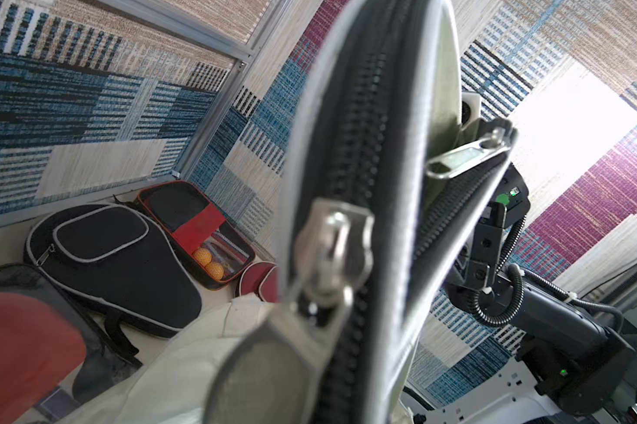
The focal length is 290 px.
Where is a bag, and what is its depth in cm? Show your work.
Position in the image: (215, 253)
Opposite edges: (155, 185), (236, 277)
Size in the image = sqrt((236 - 155)**2 + (277 - 185)**2) = 123 px
Real size ~ 27.9 cm
Depth = focal length * real size / size in the image = 290 * 27.9 / 123 = 65.8 cm
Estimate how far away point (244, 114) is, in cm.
80.2
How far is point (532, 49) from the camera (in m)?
0.616
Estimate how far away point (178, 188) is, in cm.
73.4
